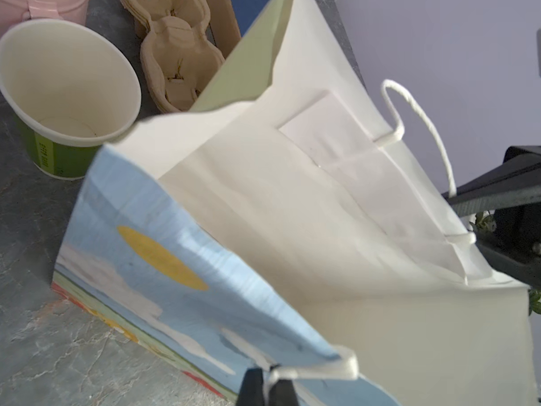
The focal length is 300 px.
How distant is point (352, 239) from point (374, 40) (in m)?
0.683

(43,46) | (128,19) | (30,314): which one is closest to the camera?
(43,46)

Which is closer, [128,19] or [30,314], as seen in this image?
[30,314]

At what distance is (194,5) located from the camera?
15.03 inches

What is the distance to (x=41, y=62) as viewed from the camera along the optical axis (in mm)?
220

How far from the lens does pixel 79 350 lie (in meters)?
0.256

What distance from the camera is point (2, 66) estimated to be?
7.30 inches

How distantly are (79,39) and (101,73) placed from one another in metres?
0.026

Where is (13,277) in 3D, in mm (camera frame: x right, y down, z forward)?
(-217, 59, 243)

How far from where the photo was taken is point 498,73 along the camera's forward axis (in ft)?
1.912

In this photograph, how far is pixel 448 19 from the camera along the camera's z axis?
2.052 ft

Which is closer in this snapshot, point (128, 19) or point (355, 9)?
point (128, 19)

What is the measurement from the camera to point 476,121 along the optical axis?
61.7 centimetres

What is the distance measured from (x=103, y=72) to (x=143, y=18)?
0.125 metres

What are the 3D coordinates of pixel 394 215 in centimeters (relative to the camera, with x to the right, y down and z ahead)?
(7.1, 0.7, 17.5)

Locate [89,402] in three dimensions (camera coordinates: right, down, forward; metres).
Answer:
(-0.157, 0.163, 0.250)

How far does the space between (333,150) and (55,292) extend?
264mm

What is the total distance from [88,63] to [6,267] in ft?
0.563

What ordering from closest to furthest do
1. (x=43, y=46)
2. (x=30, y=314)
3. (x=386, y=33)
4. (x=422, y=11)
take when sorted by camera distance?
(x=43, y=46) → (x=30, y=314) → (x=422, y=11) → (x=386, y=33)

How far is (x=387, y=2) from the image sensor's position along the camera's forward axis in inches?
27.57

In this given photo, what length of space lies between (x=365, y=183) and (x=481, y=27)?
625 millimetres

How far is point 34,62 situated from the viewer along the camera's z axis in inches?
8.45

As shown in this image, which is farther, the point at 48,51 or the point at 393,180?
the point at 48,51
